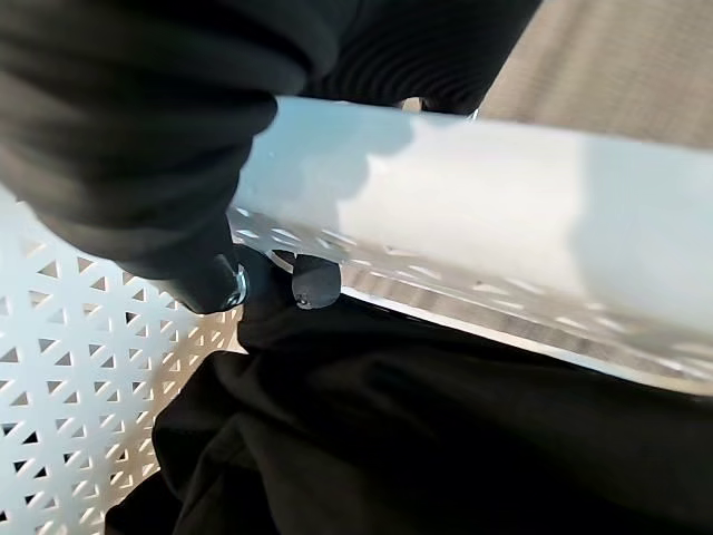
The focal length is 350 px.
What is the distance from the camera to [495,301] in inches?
3.27

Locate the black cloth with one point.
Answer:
(446, 436)

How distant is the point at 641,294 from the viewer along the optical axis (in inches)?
2.42

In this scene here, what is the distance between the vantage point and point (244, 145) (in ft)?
0.214

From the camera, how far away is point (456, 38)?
0.066 metres

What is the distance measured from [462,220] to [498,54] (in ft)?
0.118

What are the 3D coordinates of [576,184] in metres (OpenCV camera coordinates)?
(0.041, -0.017, 0.061)

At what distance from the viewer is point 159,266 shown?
0.247 ft

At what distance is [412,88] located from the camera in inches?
3.12

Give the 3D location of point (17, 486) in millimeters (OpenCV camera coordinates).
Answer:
(-154, 96, 166)

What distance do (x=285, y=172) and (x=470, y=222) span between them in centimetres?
4.2

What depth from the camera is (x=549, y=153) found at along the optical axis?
0.061 m

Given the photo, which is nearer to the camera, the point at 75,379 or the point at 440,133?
the point at 440,133

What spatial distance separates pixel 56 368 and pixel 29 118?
0.162m

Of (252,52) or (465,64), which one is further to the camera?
(465,64)

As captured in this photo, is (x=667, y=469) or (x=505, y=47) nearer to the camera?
(x=505, y=47)

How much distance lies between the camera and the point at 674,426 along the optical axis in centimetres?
9.6
